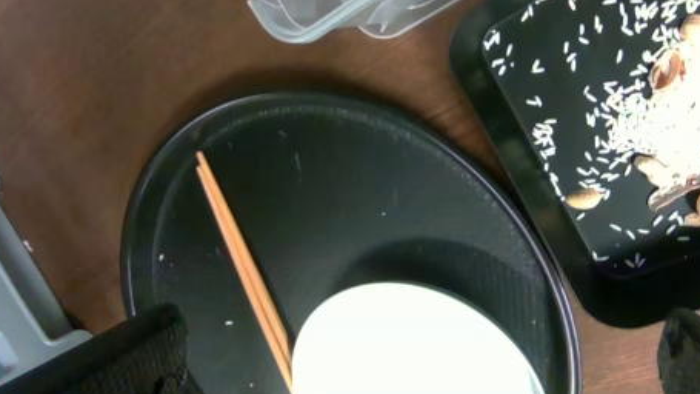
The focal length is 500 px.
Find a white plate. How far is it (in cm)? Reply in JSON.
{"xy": [405, 360], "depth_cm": 34.8}
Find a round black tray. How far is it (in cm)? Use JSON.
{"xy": [365, 205], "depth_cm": 33.8}
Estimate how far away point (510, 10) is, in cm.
27.9
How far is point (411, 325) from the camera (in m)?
0.337
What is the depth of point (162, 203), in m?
0.397
